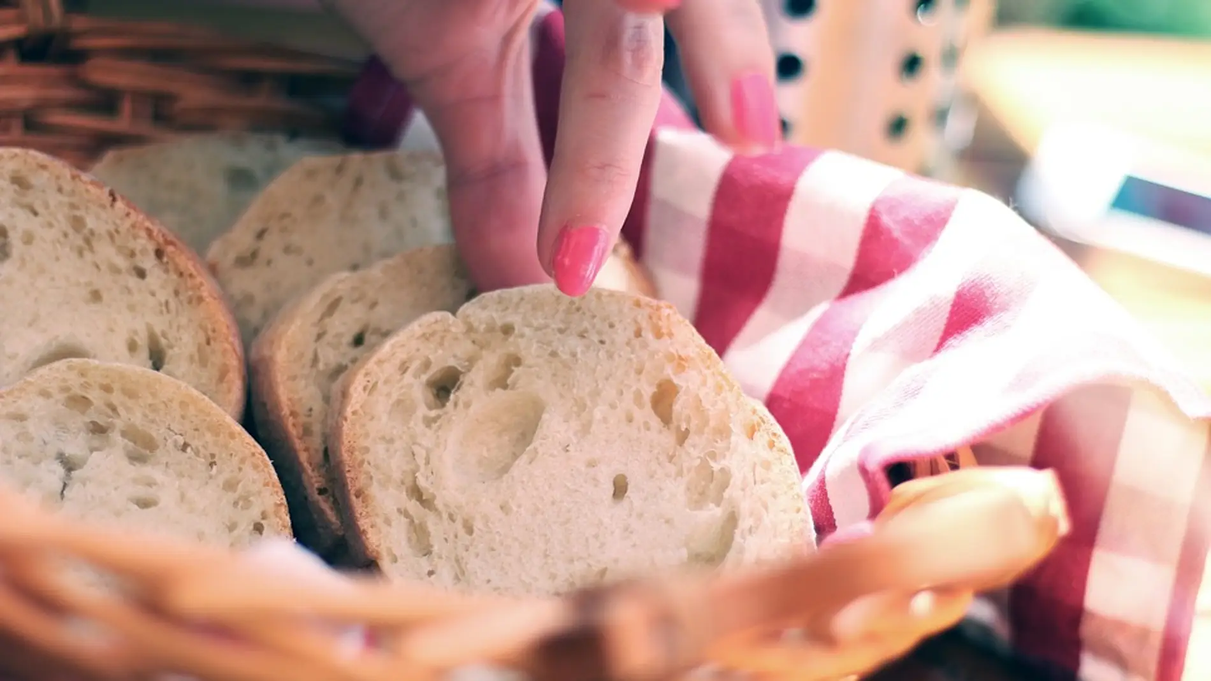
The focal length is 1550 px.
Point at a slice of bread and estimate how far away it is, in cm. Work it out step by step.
Pixel: (558, 449)
Opposite edges: (329, 434), (795, 464)
Size in the image = √((795 - 329)² + (464 - 434)²) = 467 px
Actual size ≈ 8.5 cm
Depth = focal length × actual size / size in the image = 1550 × 8.5 / 467 = 28.2 cm
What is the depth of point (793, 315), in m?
0.32
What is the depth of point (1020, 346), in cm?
27.4
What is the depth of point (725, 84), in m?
0.29
